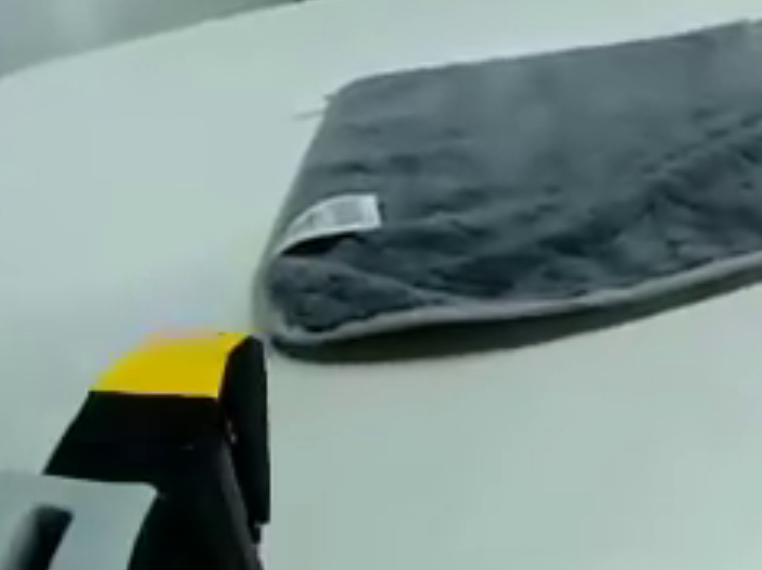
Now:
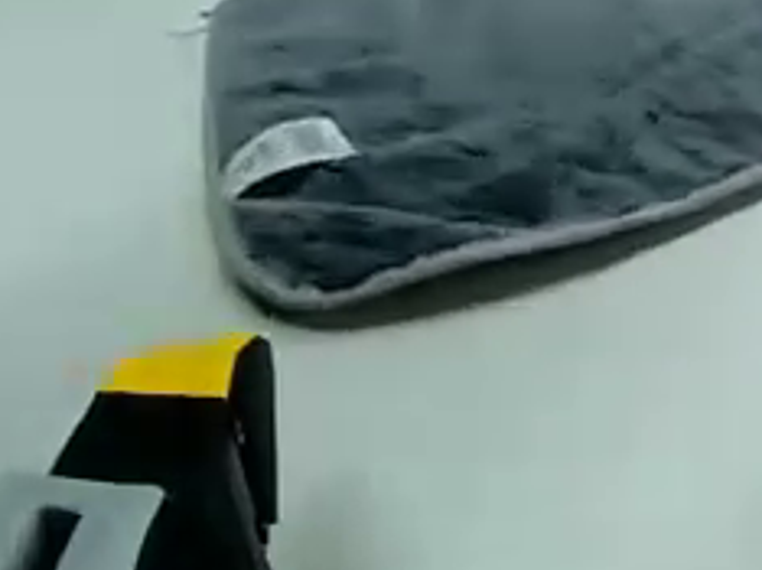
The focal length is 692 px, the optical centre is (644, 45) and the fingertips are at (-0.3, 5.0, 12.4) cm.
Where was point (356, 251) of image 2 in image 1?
[337, 304]
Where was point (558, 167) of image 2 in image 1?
[537, 251]
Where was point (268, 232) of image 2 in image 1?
[282, 284]
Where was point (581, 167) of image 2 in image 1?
[558, 252]
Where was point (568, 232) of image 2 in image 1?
[518, 307]
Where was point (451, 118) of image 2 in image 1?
[477, 200]
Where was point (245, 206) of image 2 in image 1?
[281, 262]
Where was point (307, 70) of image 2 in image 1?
[381, 152]
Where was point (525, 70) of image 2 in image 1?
[569, 156]
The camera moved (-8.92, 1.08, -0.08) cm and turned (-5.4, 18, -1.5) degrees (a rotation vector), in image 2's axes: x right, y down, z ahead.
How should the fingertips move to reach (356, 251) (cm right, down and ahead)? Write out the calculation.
Match in image 1: (337, 304)
Lens distortion: too large to triangulate
Estimated depth ≈ 17.9 cm
Right of the camera ≈ -8.2 cm
Down from the camera ≈ 5.9 cm
From the fingertips = (right, down, depth) − fingertips = (-8.2, 5.9, 17.9) − (-0.3, 5.0, 12.4) = (-7.9, 0.9, 5.5) cm
Is that point where the fingertips would close? no
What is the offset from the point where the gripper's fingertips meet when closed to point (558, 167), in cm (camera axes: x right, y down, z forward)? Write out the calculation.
Match in image 1: (537, 251)
Lens distortion: small
Corrected for the turn = (537, 251) rotated by (5.4, -18, 1.5) degrees = (295, 193)
Parallax in x = 295 − 558 = -263 px
Pixels from centre = 295 − 644 = -349 px
Depth = (focal length × move right − pixels from centre × move ahead) / parallax = (692 × (-8.92) − (-349) × (-0.08)) / (-263) = (-6172.64 − 27.92) / (-263) = -6200.56 / (-263) = 23.6 cm
Right of the camera = (x − centre x) × depth / focal length = (558 − 644) × 23.6 / 692 = -2.9 cm
Down from the camera = (y − centre y) × depth / focal length = (167 − 45) × 23.6 / 692 = 4.2 cm
From the fingertips = (right, down, depth) − fingertips = (-2.9, 4.2, 23.6) − (-0.3, 5.0, 12.4) = (-2.6, -0.8, 11.2) cm
Is that point where the fingertips would close? no
